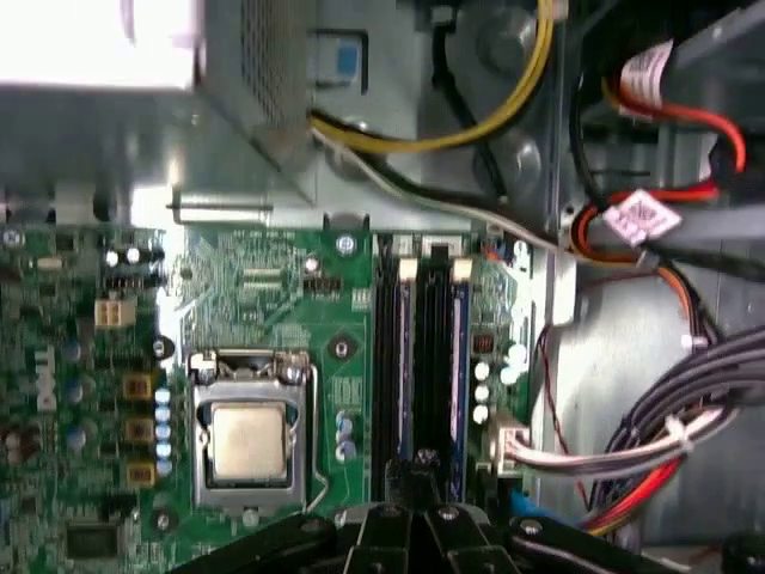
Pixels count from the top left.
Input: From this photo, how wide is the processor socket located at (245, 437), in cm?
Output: 3.3 centimetres
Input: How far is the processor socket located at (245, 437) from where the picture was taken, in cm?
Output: 19.5 centimetres
